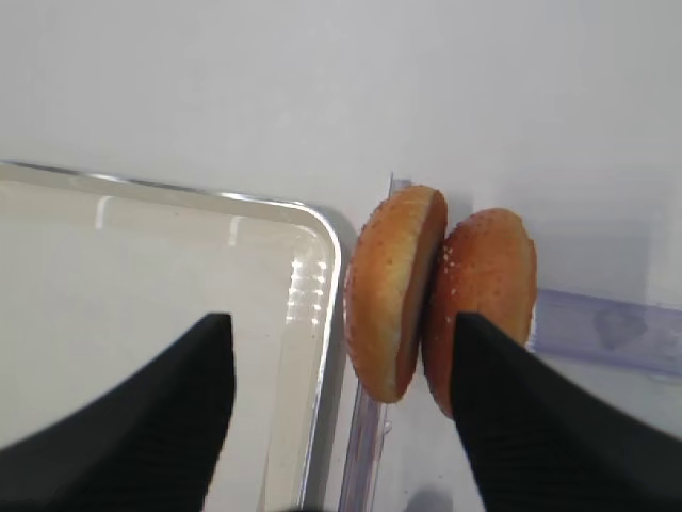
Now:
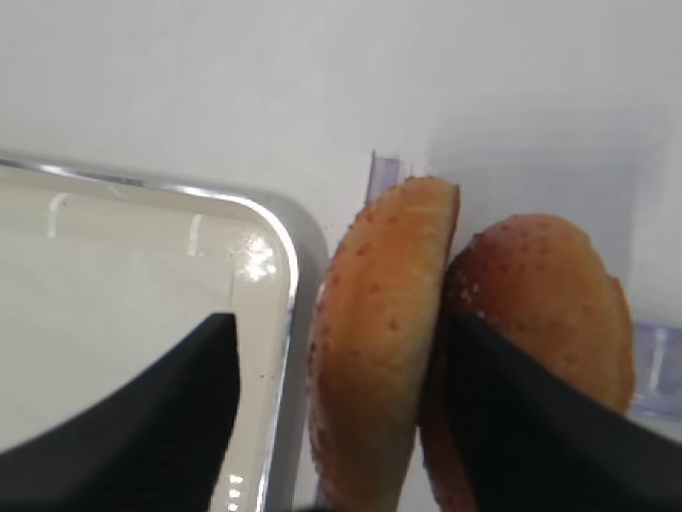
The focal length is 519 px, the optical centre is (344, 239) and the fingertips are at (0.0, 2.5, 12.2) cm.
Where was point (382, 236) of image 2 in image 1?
[386, 216]
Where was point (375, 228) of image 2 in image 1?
[383, 213]
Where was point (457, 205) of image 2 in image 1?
[441, 203]
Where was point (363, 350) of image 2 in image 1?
[373, 276]
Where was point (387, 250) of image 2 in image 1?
[389, 223]
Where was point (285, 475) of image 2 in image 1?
[329, 407]
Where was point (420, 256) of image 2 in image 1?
[407, 226]
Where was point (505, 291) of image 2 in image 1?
[465, 249]
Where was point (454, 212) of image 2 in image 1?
[435, 207]
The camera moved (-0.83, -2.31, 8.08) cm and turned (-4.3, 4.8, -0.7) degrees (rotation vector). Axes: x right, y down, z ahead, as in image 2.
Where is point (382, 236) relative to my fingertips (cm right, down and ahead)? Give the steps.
Match in image 1: (386, 216)
Lens distortion: small
With the camera's turn undone = (386, 216) rotated by (4.3, -4.8, 0.7) degrees = (343, 177)
Parallax in y = 177 - 236 = -59 px
Pixels from centre = 177 - 239 = -62 px
Depth = (focal length * move down - pixels from centre * move ahead) / parallax = (519 * (-2.31) - (-62) * 8.08) / (-59) = (-1198.89 - (-500.96)) / (-59) = -697.93 / (-59) = 11.8 cm
Right of the camera = (x - centre x) * depth / focal length = (382 - 344) * 11.8 / 519 = 0.9 cm
Down from the camera = (y - centre y) * depth / focal length = (236 - 239) * 11.8 / 519 = -0.1 cm
Offset = (right, down, depth) - fingertips = (0.9, -0.1, 11.8) - (0.0, 2.5, 12.2) = (0.9, -2.6, -0.4) cm
Between the fingers? no
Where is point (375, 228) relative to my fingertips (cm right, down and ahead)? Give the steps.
Match in image 1: (383, 213)
Lens distortion: small
With the camera's turn undone = (383, 213) rotated by (4.3, -4.8, 0.7) degrees = (340, 174)
Parallax in y = 174 - 228 = -54 px
Pixels from centre = 174 - 239 = -65 px
Depth = (focal length * move down - pixels from centre * move ahead) / parallax = (519 * (-2.31) - (-65) * 8.08) / (-54) = (-1198.89 - (-525.2)) / (-54) = -673.69 / (-54) = 12.5 cm
Right of the camera = (x - centre x) * depth / focal length = (375 - 344) * 12.5 / 519 = 0.7 cm
Down from the camera = (y - centre y) * depth / focal length = (228 - 239) * 12.5 / 519 = -0.3 cm
Offset = (right, down, depth) - fingertips = (0.7, -0.3, 12.5) - (0.0, 2.5, 12.2) = (0.7, -2.8, 0.3) cm
Between the fingers? no
